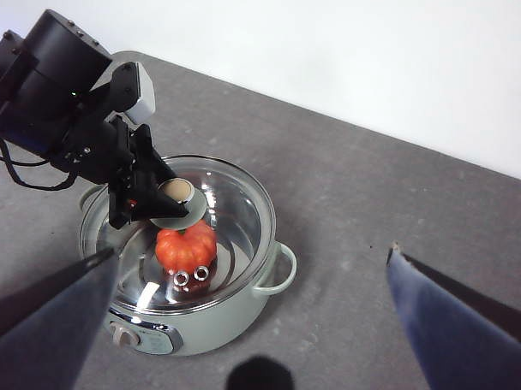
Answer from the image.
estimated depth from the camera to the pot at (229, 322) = 45 cm.
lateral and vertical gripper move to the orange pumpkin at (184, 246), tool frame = 9 cm left / 18 cm down.
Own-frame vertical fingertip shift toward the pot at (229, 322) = Down.
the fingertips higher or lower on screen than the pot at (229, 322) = Higher.
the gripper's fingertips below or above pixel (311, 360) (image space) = Above.
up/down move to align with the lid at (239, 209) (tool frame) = 16 cm down.
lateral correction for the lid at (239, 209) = Left.
